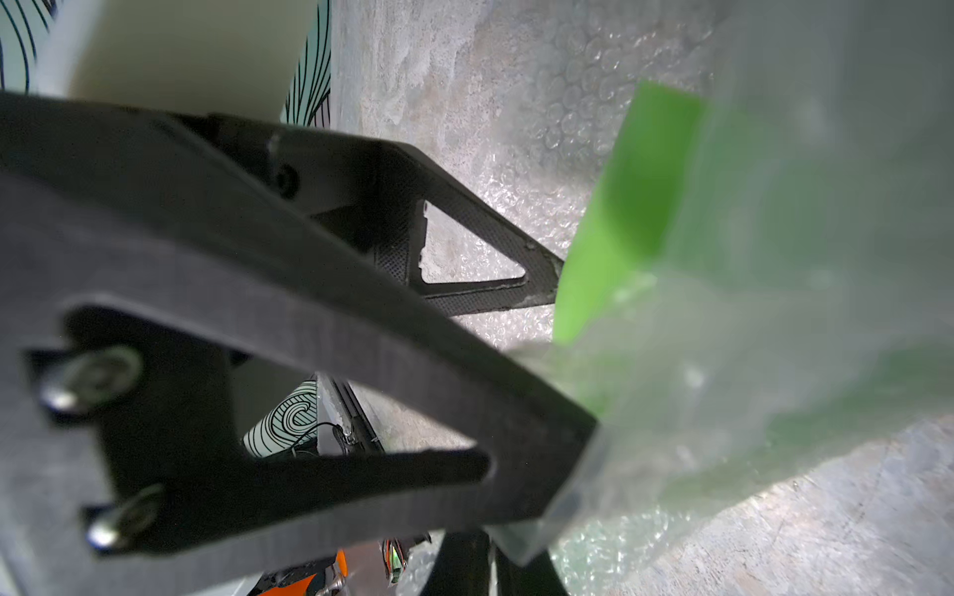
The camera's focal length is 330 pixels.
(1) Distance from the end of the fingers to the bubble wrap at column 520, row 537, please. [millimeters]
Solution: roughly 31 millimeters
